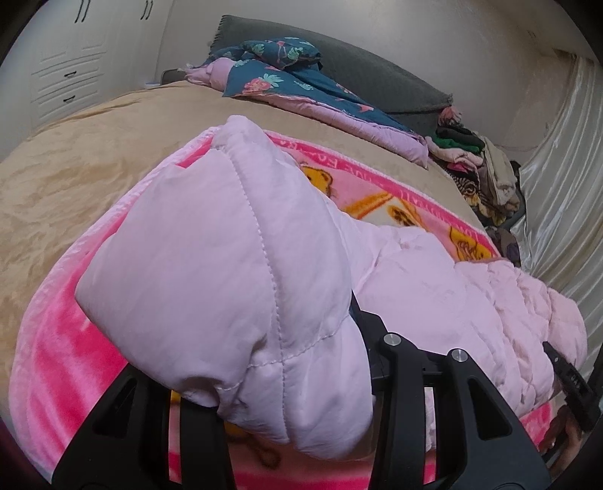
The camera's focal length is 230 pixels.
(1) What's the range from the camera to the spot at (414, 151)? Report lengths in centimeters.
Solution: 113.3 cm
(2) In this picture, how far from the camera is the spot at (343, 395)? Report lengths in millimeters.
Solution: 60 mm
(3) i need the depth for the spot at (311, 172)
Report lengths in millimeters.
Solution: 529 mm
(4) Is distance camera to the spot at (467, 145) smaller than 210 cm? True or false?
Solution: true
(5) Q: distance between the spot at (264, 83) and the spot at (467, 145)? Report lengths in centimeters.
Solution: 153.7 cm
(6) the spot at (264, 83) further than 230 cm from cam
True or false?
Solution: false
